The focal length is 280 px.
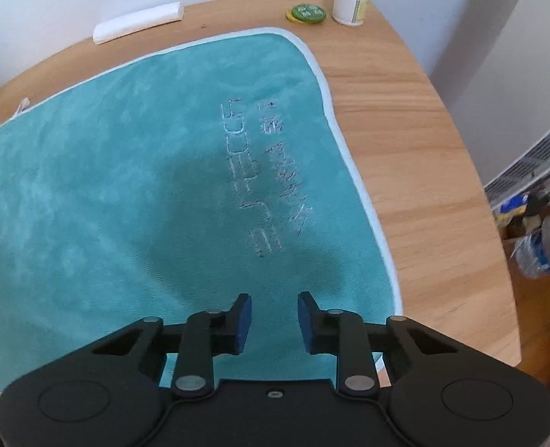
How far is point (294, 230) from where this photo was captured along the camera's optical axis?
0.188m

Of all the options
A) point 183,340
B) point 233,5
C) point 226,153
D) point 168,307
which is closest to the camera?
point 183,340

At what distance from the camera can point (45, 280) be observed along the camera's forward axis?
0.566 ft

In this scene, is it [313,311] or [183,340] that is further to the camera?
[313,311]

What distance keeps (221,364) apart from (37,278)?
0.566 ft

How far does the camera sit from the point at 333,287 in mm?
177

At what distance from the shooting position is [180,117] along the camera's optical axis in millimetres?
220

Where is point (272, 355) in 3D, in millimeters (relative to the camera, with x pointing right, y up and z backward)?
(-1, -82, -162)

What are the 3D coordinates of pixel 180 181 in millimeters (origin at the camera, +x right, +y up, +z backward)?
(-70, 32, -200)

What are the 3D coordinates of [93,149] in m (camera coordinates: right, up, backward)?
(-0.163, 0.068, -0.211)

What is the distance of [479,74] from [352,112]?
1.035ft

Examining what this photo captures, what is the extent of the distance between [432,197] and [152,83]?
0.274 meters

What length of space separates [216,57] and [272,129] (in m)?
0.113

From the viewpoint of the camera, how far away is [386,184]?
0.202 m

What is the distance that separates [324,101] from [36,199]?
0.279m

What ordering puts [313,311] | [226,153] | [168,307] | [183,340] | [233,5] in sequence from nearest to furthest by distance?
[183,340] → [313,311] → [168,307] → [226,153] → [233,5]

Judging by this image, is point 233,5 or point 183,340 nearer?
point 183,340

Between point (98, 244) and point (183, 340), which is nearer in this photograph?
point (183, 340)

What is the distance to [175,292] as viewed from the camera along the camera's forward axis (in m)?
0.174

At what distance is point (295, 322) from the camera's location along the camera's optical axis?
169 millimetres

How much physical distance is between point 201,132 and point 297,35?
0.166 meters

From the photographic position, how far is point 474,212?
0.195 m

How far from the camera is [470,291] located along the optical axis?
0.175 meters
